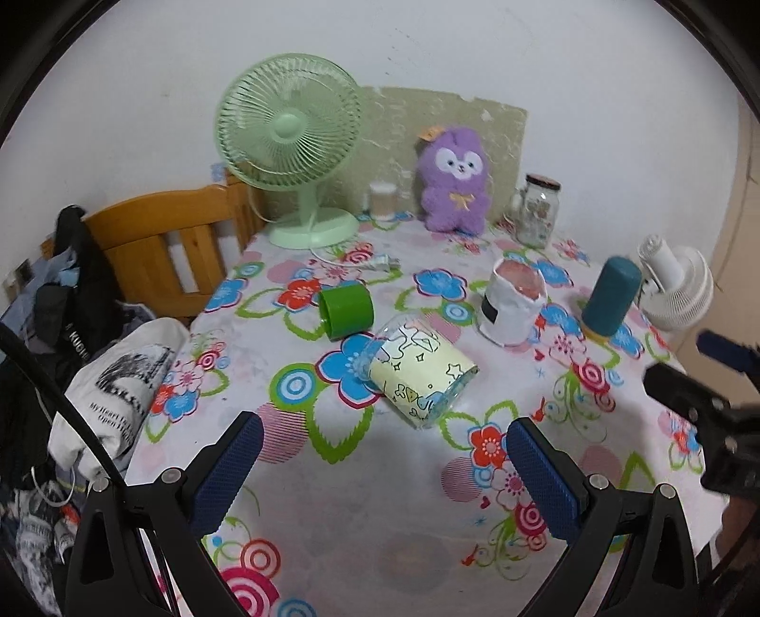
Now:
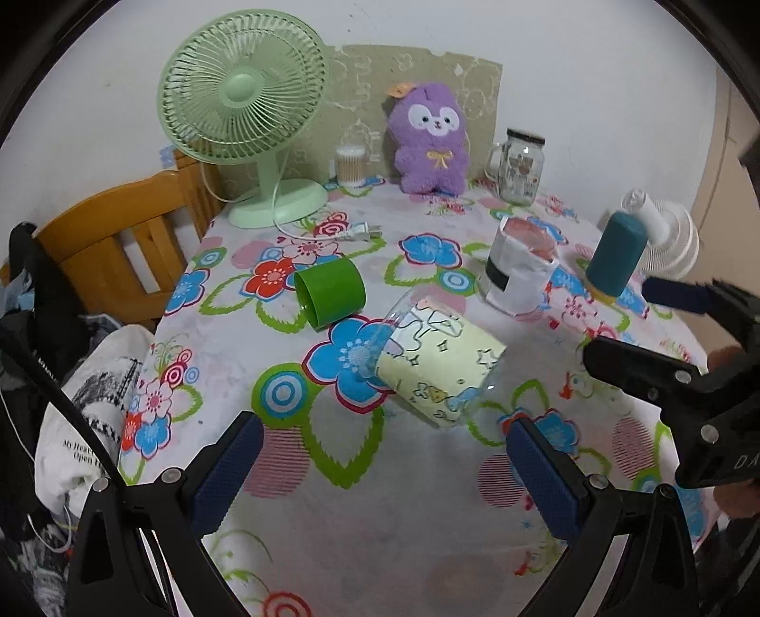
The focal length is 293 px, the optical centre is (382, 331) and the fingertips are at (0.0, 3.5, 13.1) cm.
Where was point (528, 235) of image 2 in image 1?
[522, 275]
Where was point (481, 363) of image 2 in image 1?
[449, 374]
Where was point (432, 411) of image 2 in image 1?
[408, 409]
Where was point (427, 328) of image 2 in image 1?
[410, 342]
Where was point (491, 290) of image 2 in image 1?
[483, 322]
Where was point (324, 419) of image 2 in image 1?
[325, 409]
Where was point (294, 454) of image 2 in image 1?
[296, 432]
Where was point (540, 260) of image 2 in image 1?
[524, 297]
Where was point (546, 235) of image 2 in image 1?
[538, 276]
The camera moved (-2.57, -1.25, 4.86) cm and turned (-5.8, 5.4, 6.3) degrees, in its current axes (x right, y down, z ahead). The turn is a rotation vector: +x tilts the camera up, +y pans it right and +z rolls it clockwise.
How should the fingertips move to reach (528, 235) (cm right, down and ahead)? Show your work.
Match in image 1: (522, 275)
Lens distortion: too large to triangulate
Estimated depth ≈ 23.0 cm
Right of the camera ≈ 13.2 cm
Down from the camera ≈ -8.7 cm
Offset = (right, down, depth) − fingertips = (13.2, -8.7, 23.0) − (0.0, 3.5, 13.1) = (13.2, -12.2, 9.9) cm
Would the fingertips close on that exact spot? no
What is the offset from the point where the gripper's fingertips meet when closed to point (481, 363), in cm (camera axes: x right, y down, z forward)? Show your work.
Match in image 1: (449, 374)
Lens distortion: small
Corrected for the turn = (449, 374) rotated by (5.8, -5.4, -6.3) degrees = (423, 338)
Parallax in x = 423 − 481 = -58 px
Pixels from centre = 423 − 382 = 41 px
Depth = (focal length × move right − pixels from centre × move ahead) ÷ parallax = (293 × (-2.57) − 41 × 4.86) ÷ (-58) = (-753.01 − 199.26) ÷ (-58) = -952.27 ÷ (-58) = 16.4 cm
Right of the camera ≈ 5.8 cm
Down from the camera ≈ 1.9 cm
Offset = (right, down, depth) − fingertips = (5.8, 1.9, 16.4) − (0.0, 3.5, 13.1) = (5.8, -1.6, 3.3) cm
Would the fingertips close on that exact spot? no
